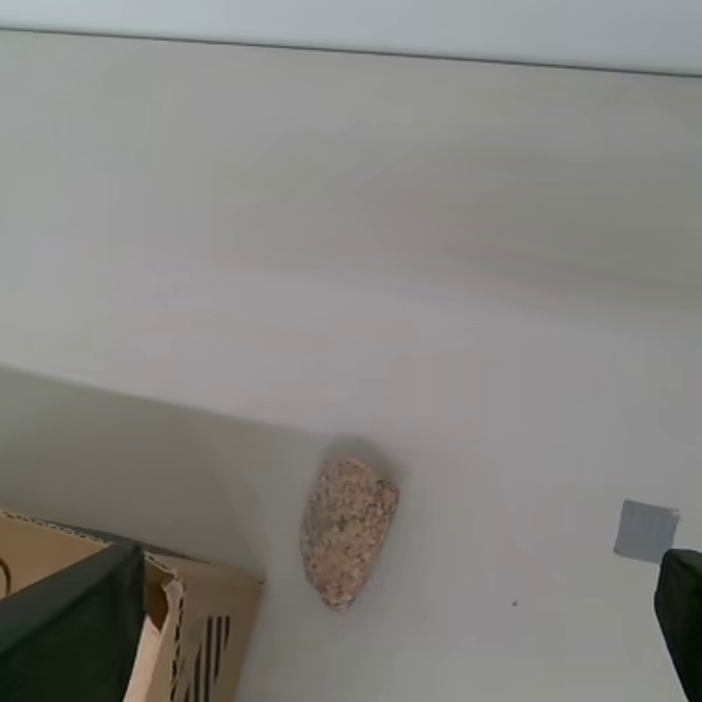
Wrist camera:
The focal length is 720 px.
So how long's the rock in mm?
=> 65 millimetres
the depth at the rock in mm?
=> 340 millimetres
